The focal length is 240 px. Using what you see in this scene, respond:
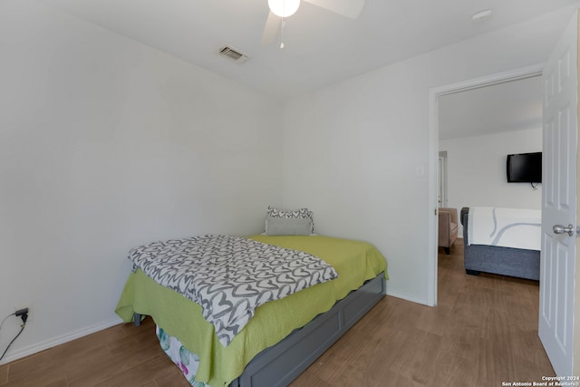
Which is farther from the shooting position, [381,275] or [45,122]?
[381,275]

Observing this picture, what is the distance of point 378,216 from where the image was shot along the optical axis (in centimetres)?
265

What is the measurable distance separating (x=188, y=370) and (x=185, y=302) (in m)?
0.40

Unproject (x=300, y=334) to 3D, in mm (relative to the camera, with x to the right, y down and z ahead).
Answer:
(64, 866, 1468)

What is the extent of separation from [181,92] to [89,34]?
2.49 ft

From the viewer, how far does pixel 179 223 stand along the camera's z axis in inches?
95.7

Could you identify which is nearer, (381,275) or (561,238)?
(561,238)

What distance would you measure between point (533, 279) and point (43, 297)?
4735 millimetres

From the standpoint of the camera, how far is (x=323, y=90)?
10.1 ft

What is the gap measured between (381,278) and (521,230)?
1829 mm

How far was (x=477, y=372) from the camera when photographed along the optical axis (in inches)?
57.3

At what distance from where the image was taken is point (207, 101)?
8.68 feet

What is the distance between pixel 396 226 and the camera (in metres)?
2.53

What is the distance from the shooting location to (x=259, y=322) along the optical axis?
1229mm

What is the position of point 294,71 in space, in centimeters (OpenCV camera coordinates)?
(6, -136, 266)

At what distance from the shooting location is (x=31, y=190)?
1.67 meters

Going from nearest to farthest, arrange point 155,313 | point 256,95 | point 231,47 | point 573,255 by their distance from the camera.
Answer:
point 573,255, point 155,313, point 231,47, point 256,95

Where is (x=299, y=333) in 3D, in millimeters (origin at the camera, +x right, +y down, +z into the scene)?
(58, 857, 1462)

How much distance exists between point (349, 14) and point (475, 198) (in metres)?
5.81

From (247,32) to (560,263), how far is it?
2680mm

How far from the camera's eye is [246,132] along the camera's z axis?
10.1 ft

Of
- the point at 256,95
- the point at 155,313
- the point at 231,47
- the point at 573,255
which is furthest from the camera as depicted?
the point at 256,95
